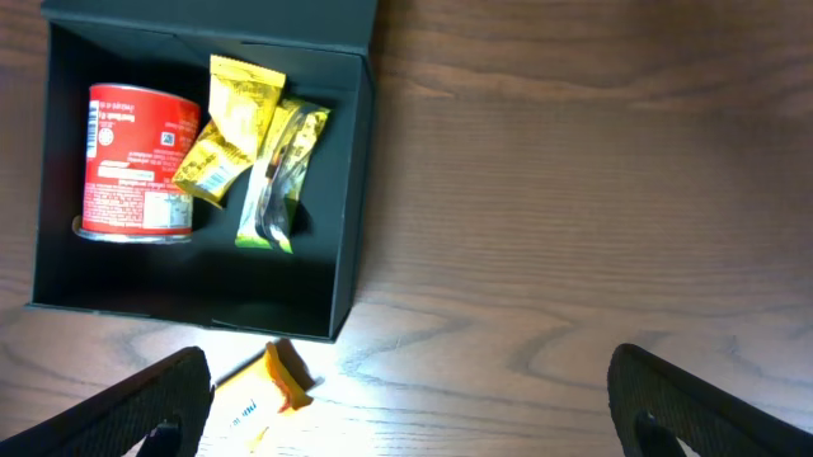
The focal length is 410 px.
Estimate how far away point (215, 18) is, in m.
0.248
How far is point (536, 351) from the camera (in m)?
0.338
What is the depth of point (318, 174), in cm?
32.9
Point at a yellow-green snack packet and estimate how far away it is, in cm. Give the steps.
Pixel: (300, 116)
Edges: (262, 246), (301, 100)
Size in the image = √((301 − 262)² + (246 − 100)²) = 151 px
Physical size ≈ 11.3 cm
Distance = focal length × physical size ÷ size in the image = 410 × 11.3 ÷ 151 = 30.7 cm
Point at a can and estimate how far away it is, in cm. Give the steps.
Pixel: (142, 119)
Edges: (131, 241), (149, 89)
Size in the image = √((149 − 131)² + (241 − 89)²) = 153 px
Physical size ≈ 9.9 cm
Distance = focal length × physical size ÷ size in the image = 410 × 9.9 ÷ 153 = 26.5 cm
